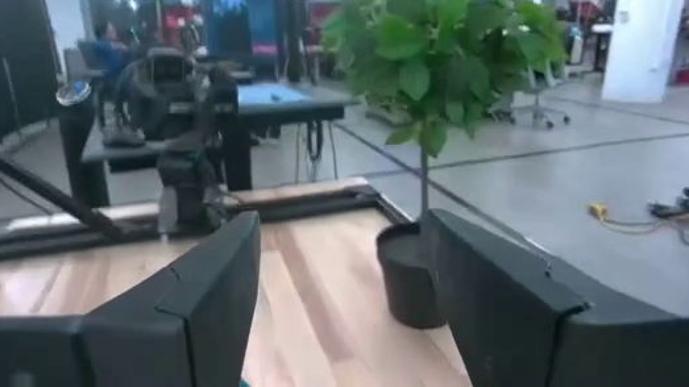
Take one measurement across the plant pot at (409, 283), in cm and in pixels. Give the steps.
Real span ~ 13.6 cm
Opposite edges: (392, 227), (421, 328)
Span in the image = sqrt((421 - 392)**2 + (328 - 227)**2) = 105 px
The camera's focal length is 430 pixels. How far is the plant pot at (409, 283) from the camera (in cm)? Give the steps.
Depth = focal length * real span / span in the image = 430 * 13.6 / 105 = 55.7 cm
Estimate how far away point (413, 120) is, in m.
0.45
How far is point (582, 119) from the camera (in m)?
4.87
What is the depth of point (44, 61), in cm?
370.8
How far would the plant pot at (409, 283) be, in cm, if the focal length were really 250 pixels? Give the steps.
Depth = focal length * real span / span in the image = 250 * 13.6 / 105 = 32.4 cm
